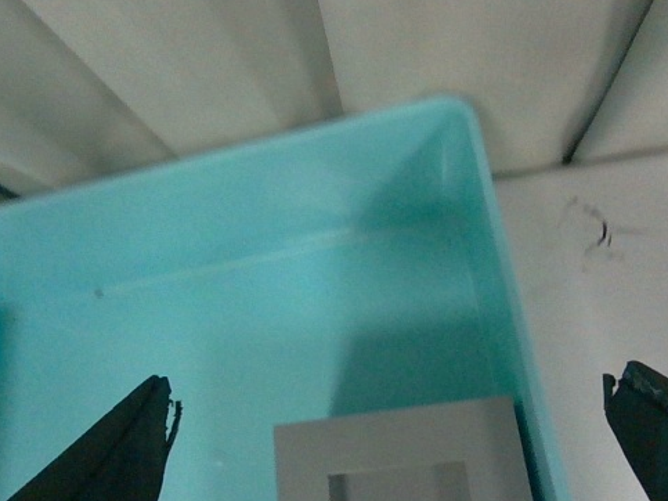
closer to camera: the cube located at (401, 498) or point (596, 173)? the cube located at (401, 498)
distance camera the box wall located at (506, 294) 0.189 meters
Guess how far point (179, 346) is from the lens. 0.321 meters
